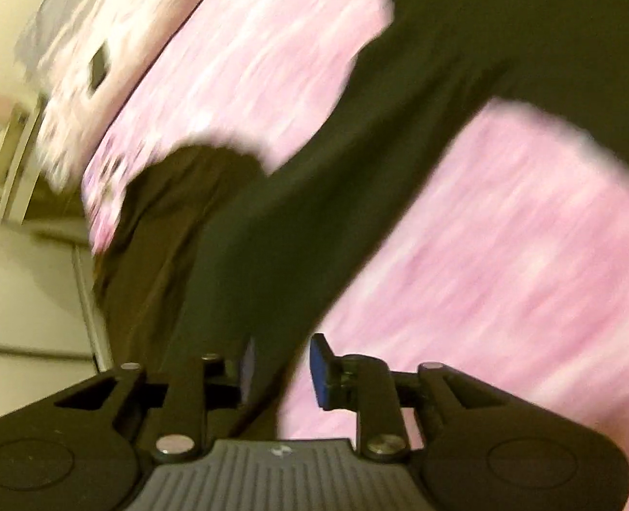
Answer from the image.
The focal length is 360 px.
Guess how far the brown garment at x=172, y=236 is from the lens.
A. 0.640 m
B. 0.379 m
B.

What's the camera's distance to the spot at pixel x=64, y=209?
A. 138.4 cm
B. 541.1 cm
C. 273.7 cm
A.

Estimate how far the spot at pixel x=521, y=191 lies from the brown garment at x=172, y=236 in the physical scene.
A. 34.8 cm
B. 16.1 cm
A.

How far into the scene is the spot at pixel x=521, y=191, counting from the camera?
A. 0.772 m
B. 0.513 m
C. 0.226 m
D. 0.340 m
C.

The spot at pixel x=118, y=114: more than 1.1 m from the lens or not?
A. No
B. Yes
A.

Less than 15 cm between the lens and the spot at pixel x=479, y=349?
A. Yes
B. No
B.

